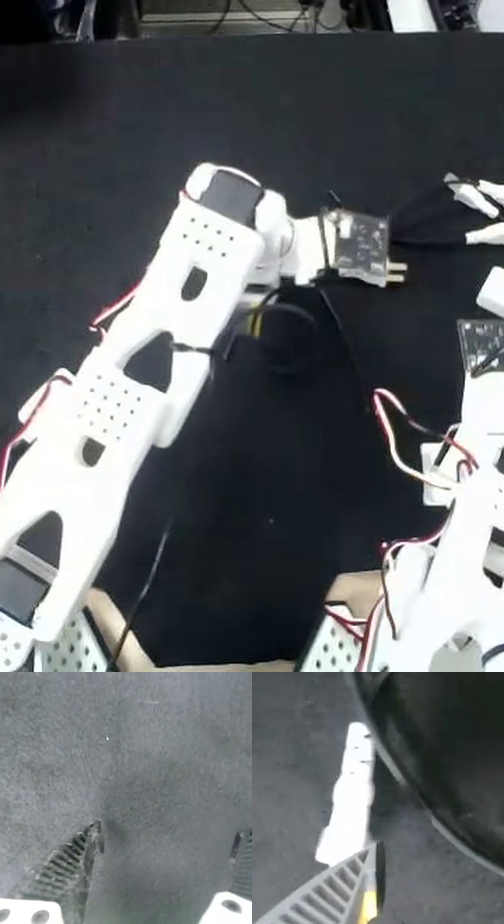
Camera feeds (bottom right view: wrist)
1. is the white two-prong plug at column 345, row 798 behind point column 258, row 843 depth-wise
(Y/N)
N
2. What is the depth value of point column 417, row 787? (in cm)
Approximately 13cm
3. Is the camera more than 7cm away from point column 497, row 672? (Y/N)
Y
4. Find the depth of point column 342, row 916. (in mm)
Approximately 98mm
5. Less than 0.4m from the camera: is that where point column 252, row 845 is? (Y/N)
Y
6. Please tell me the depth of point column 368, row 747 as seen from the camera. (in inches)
Approximately 5in
